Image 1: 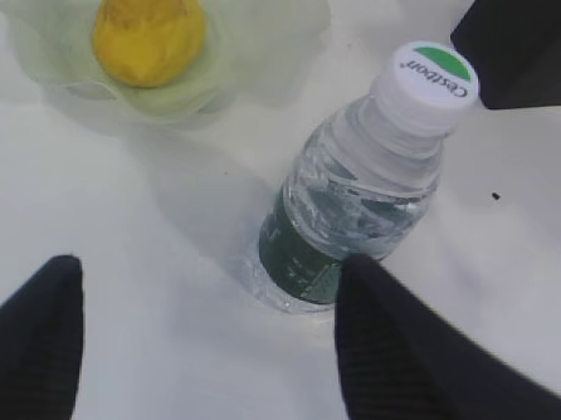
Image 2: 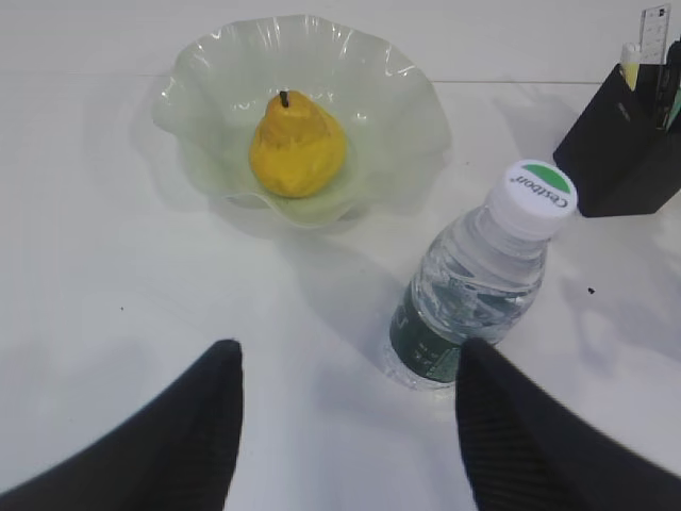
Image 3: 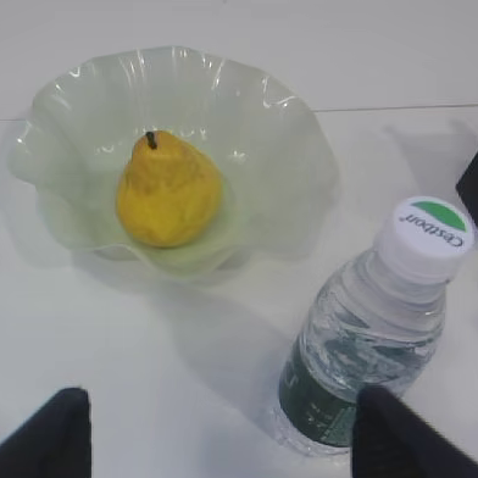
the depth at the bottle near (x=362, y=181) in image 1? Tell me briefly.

Close to 24.2 cm.

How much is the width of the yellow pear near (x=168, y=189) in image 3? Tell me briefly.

Best guess: 7.0 cm.

